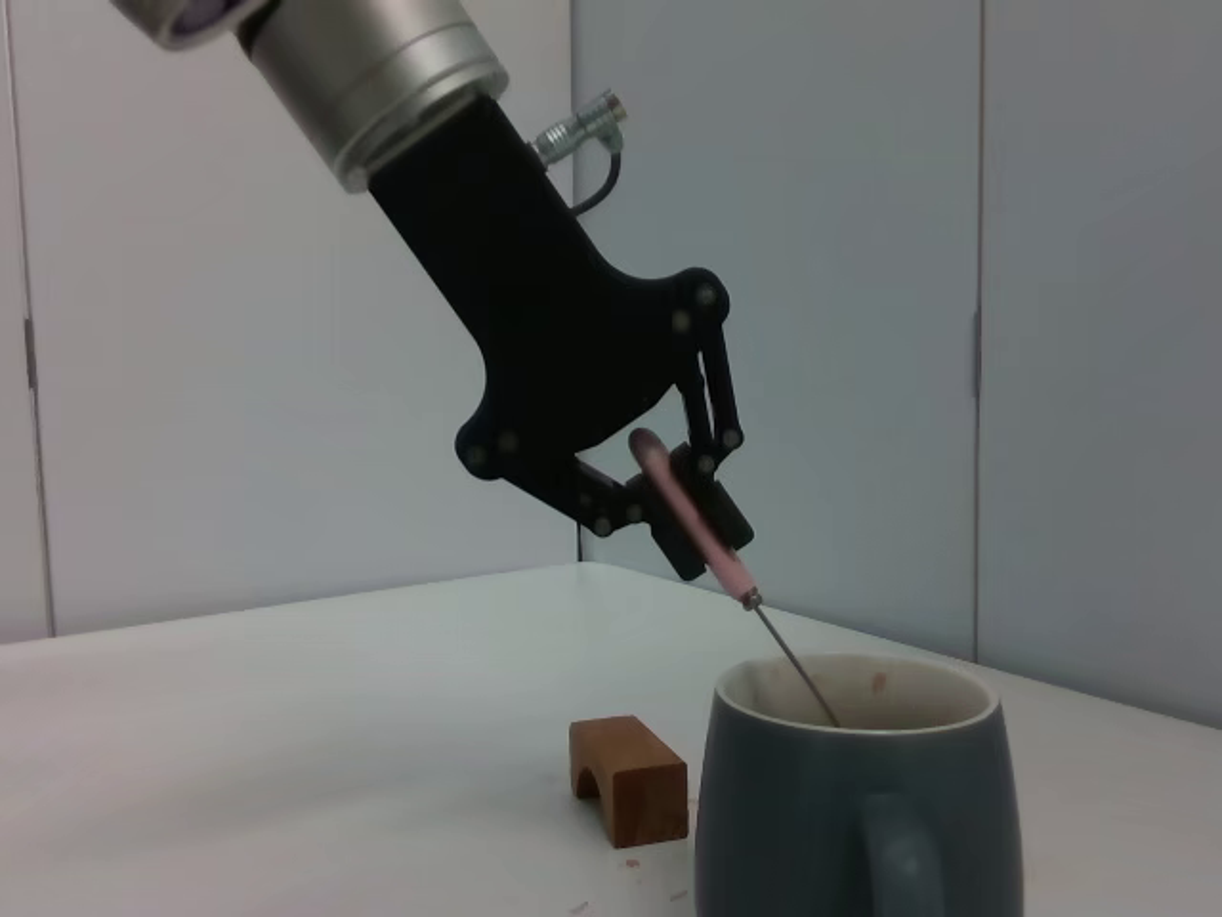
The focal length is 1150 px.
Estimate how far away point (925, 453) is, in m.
0.72
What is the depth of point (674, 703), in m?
0.62
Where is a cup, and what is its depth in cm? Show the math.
Pixel: (881, 816)
Edges: (701, 786), (1012, 786)
Size in the image = 1012 - 701 = 311 px
Actual size ~ 8.5 cm
Distance from the camera = focal length * actual size / size in the image = 1150 * 8.5 / 311 = 31.4 cm
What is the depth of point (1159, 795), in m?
0.49
